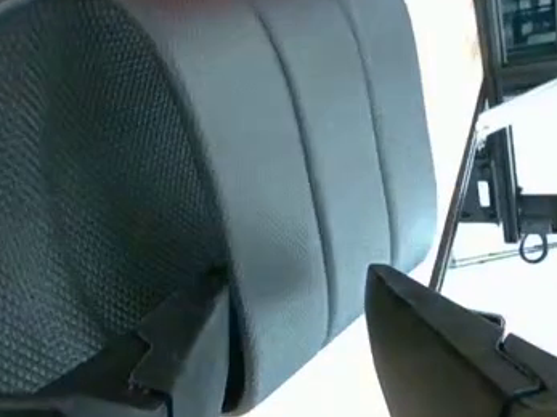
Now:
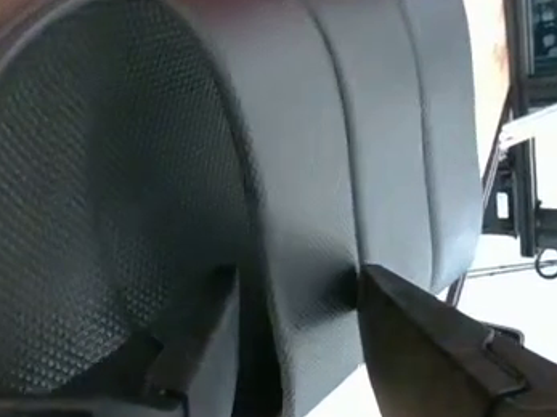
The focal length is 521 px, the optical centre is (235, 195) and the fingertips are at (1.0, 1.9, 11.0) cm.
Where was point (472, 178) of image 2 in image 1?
[419, 171]
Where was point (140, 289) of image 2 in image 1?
[101, 290]
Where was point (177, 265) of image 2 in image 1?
[141, 263]
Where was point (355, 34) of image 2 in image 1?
[303, 36]
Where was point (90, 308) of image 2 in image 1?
[53, 306]
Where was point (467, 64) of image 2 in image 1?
[414, 65]
